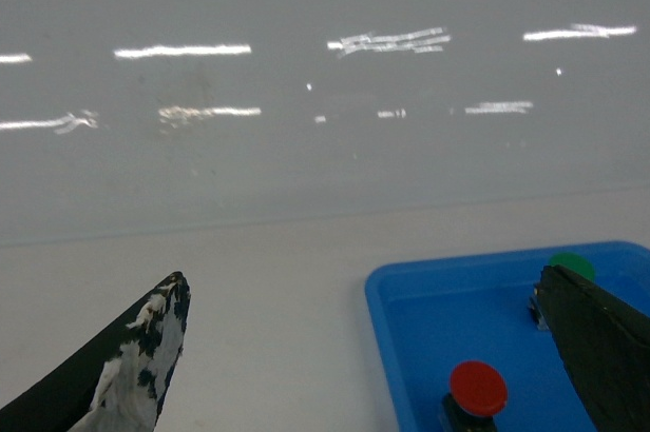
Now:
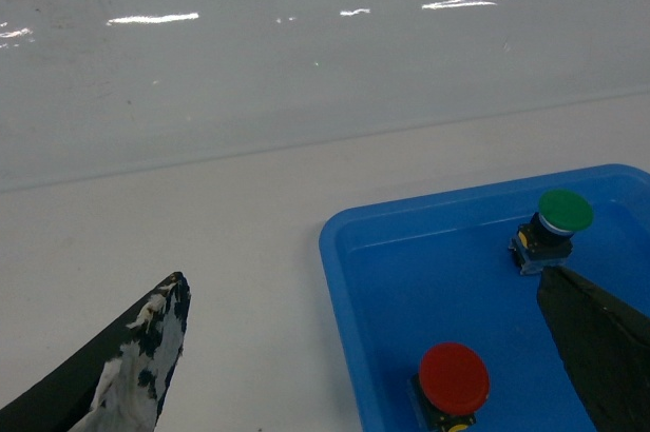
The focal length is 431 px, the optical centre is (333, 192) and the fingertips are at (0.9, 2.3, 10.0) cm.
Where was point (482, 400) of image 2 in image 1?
[501, 405]
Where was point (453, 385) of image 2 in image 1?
[477, 391]
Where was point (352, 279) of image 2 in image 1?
[392, 323]
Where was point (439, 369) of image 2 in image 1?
[465, 379]
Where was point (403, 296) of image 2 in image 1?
[436, 339]
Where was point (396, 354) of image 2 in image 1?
[429, 385]
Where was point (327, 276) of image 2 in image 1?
[371, 316]
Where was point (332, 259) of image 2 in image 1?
[376, 302]
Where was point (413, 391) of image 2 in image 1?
[443, 413]
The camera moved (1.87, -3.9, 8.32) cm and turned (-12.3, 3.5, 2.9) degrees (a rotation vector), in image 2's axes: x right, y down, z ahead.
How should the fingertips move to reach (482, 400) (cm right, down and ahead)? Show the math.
Same point in image 1: (501, 405)
Lens distortion: small
Without the rotation = (501, 405) rotated by (12.3, -3.5, -2.9) degrees = (468, 289)
Shift in y = 289 − 400 = -111 px
Pixels from centre = 289 − 192 = 97 px
Depth = (focal length × move down − pixels from centre × move ahead) ÷ shift = (431 × (-3.9) − 97 × 8.32) ÷ (-111) = (-1680.9 − 807.04) ÷ (-111) = -2487.94 ÷ (-111) = 22.4 cm
Right of the camera = (x − centre x) × depth ÷ focal length = (482 − 333) × 22.4 ÷ 431 = 7.7 cm
Down from the camera = (y − centre y) × depth ÷ focal length = (400 − 192) × 22.4 ÷ 431 = 10.8 cm
From the fingertips = (right, down, depth) − fingertips = (7.7, 10.8, 22.4) − (0.9, 2.3, 10.0) = (6.8, 8.5, 12.4) cm
Would closing now pinch that exact spot? no
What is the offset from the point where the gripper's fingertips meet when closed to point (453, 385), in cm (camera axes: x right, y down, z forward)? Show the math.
Same point in image 1: (477, 391)
Lens distortion: small
Without the rotation = (477, 391) rotated by (12.3, -3.5, -2.9) degrees = (446, 279)
Shift in y = 279 − 385 = -106 px
Pixels from centre = 279 − 192 = 87 px
Depth = (focal length × move down − pixels from centre × move ahead) ÷ shift = (431 × (-3.9) − 87 × 8.32) ÷ (-106) = (-1680.9 − 723.84) ÷ (-106) = -2404.74 ÷ (-106) = 22.7 cm
Right of the camera = (x − centre x) × depth ÷ focal length = (453 − 333) × 22.7 ÷ 431 = 6.3 cm
Down from the camera = (y − centre y) × depth ÷ focal length = (385 − 192) × 22.7 ÷ 431 = 10.2 cm
From the fingertips = (right, down, depth) − fingertips = (6.3, 10.2, 22.7) − (0.9, 2.3, 10.0) = (5.4, 7.9, 12.7) cm
Would closing now pinch that exact spot? no
